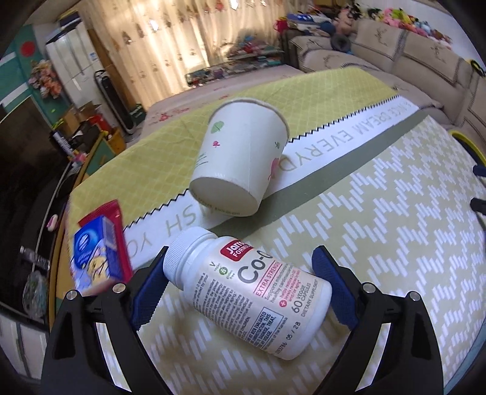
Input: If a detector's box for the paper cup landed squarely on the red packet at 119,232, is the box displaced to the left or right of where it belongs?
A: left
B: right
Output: A
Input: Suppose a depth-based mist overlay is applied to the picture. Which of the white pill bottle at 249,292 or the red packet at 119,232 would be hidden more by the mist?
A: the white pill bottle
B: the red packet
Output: B
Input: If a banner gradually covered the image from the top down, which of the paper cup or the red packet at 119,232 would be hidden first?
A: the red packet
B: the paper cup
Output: B
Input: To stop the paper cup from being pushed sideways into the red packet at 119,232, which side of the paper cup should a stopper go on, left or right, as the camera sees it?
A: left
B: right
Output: A
